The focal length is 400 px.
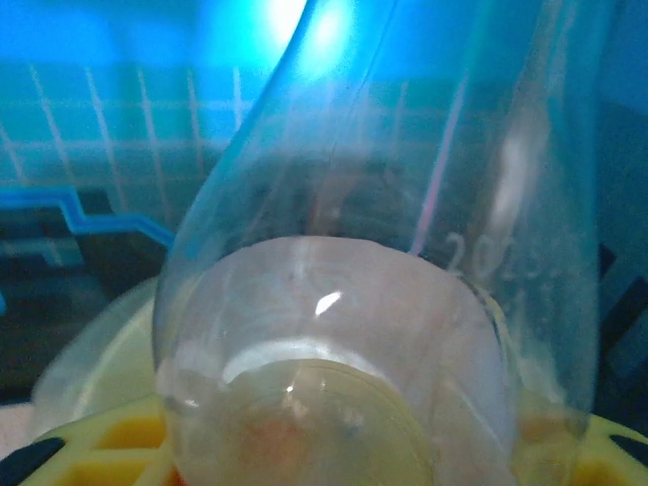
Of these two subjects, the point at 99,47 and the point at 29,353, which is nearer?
the point at 99,47

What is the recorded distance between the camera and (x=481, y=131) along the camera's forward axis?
390 mm

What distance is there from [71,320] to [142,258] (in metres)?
0.123

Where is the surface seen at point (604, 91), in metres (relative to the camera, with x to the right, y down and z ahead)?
(0.238, -0.132, 0.334)

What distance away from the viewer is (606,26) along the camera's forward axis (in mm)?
324

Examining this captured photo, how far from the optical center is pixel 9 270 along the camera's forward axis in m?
0.392

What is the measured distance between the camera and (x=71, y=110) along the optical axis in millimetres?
318

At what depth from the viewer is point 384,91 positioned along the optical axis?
35.7 cm

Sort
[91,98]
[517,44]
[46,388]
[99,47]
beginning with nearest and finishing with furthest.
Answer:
[46,388]
[99,47]
[91,98]
[517,44]

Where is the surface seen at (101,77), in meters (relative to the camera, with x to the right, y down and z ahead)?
(-0.175, -0.133, 0.308)

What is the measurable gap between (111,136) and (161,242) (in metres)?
0.118

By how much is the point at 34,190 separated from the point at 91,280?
0.113m

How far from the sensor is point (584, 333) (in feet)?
1.174

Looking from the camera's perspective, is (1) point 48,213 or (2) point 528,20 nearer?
(2) point 528,20

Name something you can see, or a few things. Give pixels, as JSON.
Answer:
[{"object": "clear red-capped bottle", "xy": [405, 253]}]

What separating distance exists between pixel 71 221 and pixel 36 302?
118 millimetres

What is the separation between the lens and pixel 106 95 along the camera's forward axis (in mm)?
316

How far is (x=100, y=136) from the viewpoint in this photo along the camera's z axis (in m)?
0.334
